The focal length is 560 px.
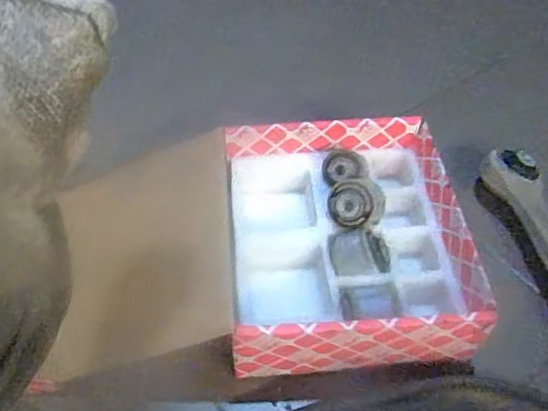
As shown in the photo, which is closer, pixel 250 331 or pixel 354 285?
pixel 250 331

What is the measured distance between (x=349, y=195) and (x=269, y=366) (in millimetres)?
176

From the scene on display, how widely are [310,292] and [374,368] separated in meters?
0.10

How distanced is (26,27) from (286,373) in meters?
0.43

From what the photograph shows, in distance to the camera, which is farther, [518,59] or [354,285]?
[518,59]

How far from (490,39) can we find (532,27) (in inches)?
3.96

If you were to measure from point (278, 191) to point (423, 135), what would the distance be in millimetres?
171

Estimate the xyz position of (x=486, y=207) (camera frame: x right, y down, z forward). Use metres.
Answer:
(0.243, 0.003, 0.646)

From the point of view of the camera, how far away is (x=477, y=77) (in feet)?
4.65

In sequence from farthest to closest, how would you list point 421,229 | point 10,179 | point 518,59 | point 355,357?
1. point 518,59
2. point 421,229
3. point 355,357
4. point 10,179

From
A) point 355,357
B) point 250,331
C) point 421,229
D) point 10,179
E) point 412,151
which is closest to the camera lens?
point 10,179

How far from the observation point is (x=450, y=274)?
1.731 ft

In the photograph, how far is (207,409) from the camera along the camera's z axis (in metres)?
0.50

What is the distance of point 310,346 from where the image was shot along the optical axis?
463 mm

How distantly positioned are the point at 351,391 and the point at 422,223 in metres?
0.18

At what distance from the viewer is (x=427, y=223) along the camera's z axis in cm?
56.1

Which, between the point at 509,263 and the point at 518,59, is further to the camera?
the point at 518,59

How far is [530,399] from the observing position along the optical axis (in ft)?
1.56

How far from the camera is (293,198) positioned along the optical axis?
629 millimetres

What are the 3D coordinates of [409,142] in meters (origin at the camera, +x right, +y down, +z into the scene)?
(0.149, -0.069, 0.619)

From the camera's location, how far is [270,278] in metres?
0.57

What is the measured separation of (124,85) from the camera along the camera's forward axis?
1.23 meters

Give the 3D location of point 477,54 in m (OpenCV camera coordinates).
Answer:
(0.510, -0.379, 1.415)
